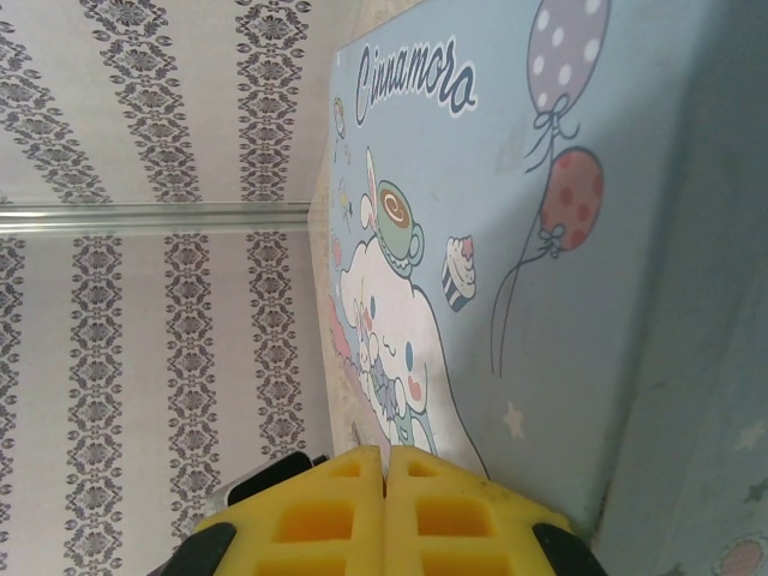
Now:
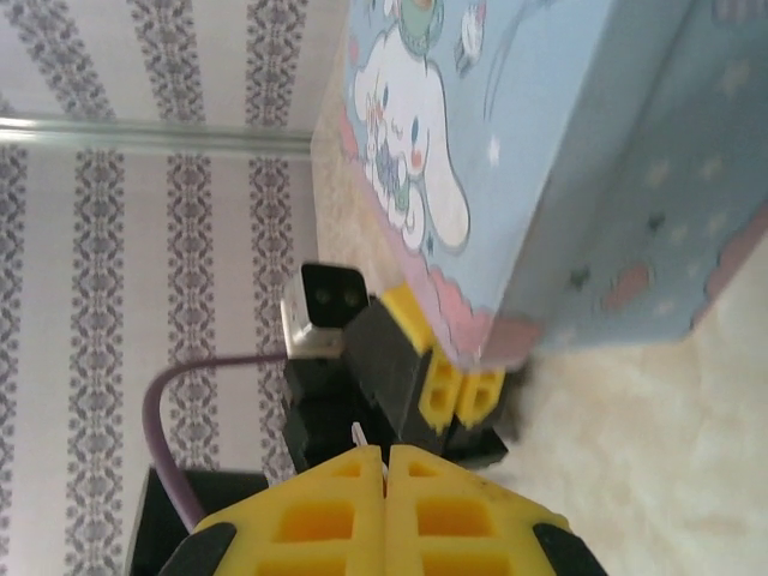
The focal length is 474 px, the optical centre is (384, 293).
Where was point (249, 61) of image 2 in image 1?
[242, 146]
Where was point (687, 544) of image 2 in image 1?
out of view
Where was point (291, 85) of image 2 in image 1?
[285, 164]
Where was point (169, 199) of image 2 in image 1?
[167, 280]
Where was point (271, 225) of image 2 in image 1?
[271, 299]
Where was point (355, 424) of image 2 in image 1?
out of view
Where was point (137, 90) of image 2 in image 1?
[132, 178]
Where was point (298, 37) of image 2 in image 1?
[290, 123]
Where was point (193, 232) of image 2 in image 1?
[192, 312]
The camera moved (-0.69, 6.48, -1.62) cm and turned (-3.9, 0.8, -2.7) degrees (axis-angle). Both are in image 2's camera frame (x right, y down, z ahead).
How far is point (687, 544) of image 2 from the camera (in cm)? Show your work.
Same point in image 1: out of view, so can't triangulate
Depth: about 14.5 cm
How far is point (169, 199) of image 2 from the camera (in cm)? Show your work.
Same point in image 1: (167, 280)
Lens distortion: small
Without the rotation = (167, 280) rotated by (3.9, -0.8, 2.7) degrees = (159, 237)
Disparity in y = 237 - 199 = 38 px
Pixels from centre = 237 - 293 = -56 px
Depth = (focal length * move down - pixels from centre * move ahead) / disparity = (474 * 6.48 - (-56) * (-1.62)) / 38 = (3071.52 - 90.72) / 38 = 2980.8 / 38 = 78.4 cm
